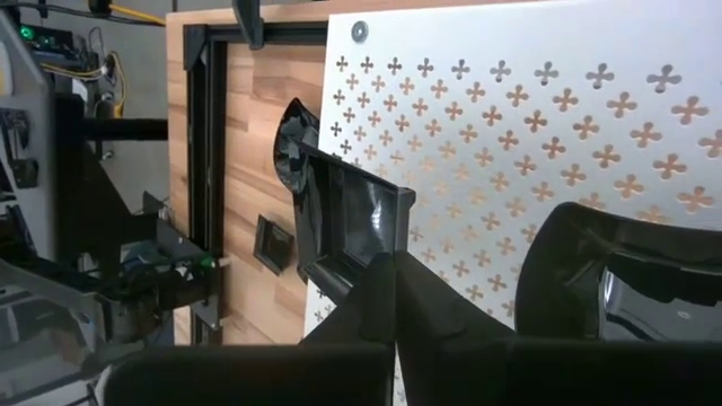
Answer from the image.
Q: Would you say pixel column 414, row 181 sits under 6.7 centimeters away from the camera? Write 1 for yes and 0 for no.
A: 0
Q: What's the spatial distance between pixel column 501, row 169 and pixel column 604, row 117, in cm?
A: 3.6
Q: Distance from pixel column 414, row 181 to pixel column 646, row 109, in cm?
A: 8.3
